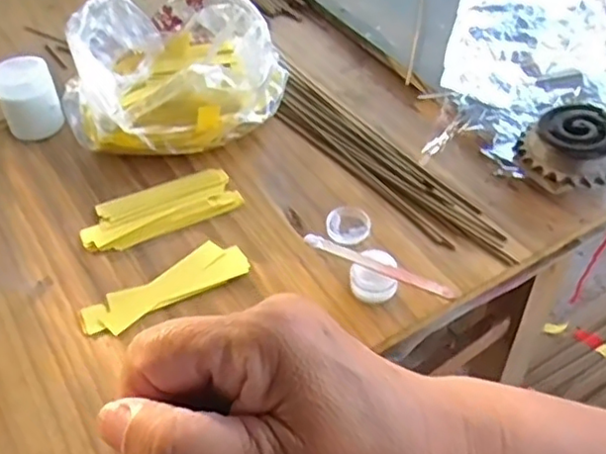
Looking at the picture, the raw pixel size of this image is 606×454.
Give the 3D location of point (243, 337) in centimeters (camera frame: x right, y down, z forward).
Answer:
(-1.7, 3.2, 18.1)

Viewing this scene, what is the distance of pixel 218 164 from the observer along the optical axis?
61.1cm

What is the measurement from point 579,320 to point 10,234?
2.614 ft

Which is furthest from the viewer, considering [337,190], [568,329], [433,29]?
[568,329]

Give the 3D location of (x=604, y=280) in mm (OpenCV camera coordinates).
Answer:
(490, 87, 1041)

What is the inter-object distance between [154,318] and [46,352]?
0.267 feet

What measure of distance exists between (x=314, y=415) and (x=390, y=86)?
558 mm

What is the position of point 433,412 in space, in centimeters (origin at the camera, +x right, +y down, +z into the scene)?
(4.0, 5.7, 19.7)

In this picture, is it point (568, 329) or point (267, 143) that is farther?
point (568, 329)

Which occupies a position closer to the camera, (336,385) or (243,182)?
(336,385)

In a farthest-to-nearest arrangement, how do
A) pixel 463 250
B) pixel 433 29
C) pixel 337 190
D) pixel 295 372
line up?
pixel 433 29 → pixel 337 190 → pixel 463 250 → pixel 295 372

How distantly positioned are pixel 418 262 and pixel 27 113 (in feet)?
1.328

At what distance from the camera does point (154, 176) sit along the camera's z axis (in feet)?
1.961

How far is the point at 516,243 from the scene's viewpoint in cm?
52.9

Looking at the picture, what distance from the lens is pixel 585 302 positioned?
1.004 meters

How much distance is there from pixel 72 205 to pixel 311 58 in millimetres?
322

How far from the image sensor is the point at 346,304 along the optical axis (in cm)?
49.6

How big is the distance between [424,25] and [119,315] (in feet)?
1.602

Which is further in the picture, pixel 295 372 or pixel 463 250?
pixel 463 250

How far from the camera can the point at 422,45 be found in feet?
2.328

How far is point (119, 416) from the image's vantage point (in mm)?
181

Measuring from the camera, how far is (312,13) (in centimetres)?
79.6

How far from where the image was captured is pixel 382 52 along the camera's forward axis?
0.715m
